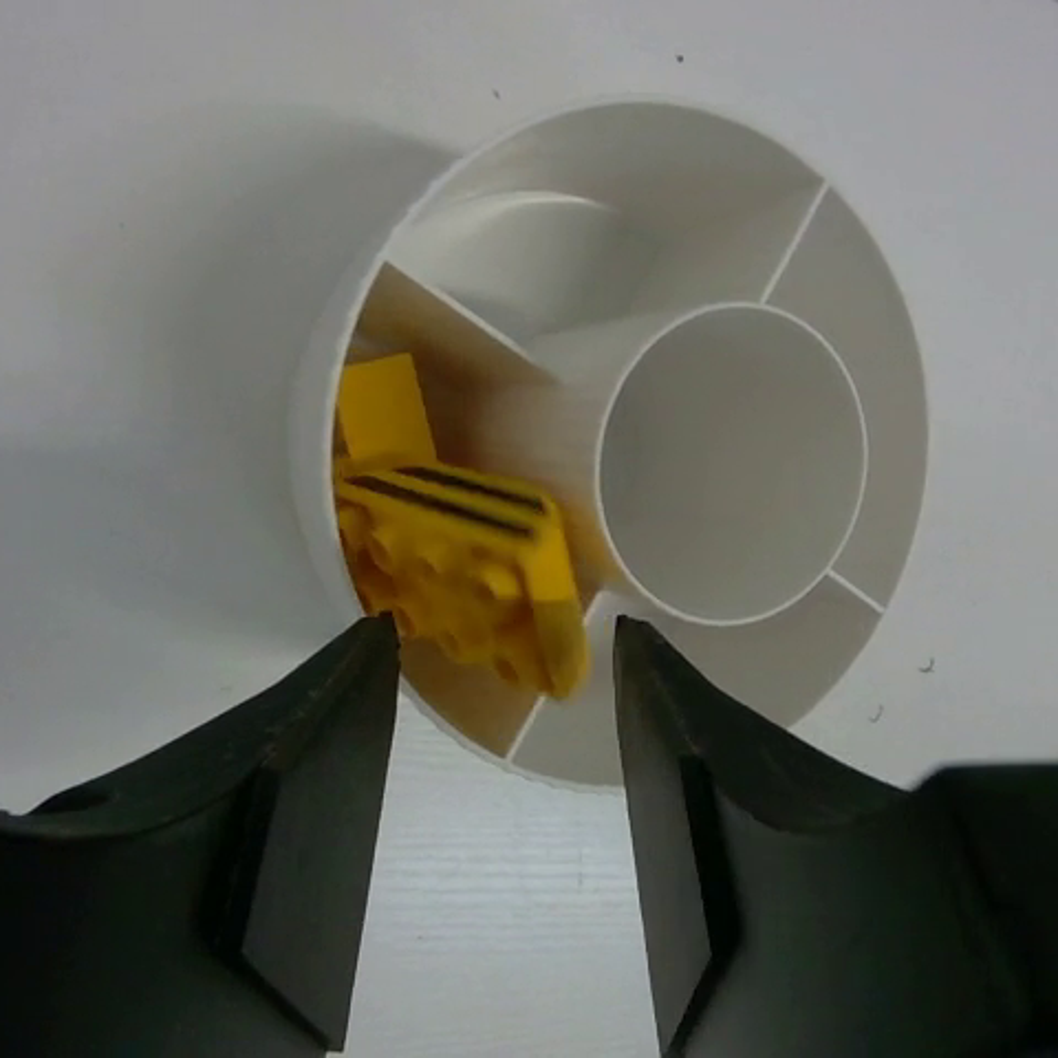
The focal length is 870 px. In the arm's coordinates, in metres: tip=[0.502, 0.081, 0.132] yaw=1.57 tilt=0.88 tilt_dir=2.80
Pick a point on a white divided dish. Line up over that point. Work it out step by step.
White divided dish: at (653, 325)
Going straight down, the gripper lands at: (479, 626)
Offset right in the image: about 0.030 m
Offset up in the image: about 0.055 m
Image right, in the arm's axes = (cos(yaw), sin(yaw)) = (cos(1.57), sin(1.57)) = (0.001, 1.000)
Image up, in the arm's axes = (-sin(yaw), cos(yaw)) = (-1.000, 0.001)
Move = offset right * image right + offset up * image up = 0.030 * (0.001, 1.000) + 0.055 * (-1.000, 0.001) = (-0.055, 0.030) m
Target = tip + move = (0.502, 0.081) + (-0.055, 0.030) = (0.447, 0.111) m
Length of the move = sqrt((-0.055)^2 + 0.030^2) = 0.063 m
Lined up to begin with (within 0.02 m)? 0.063 >= 0.02, so no
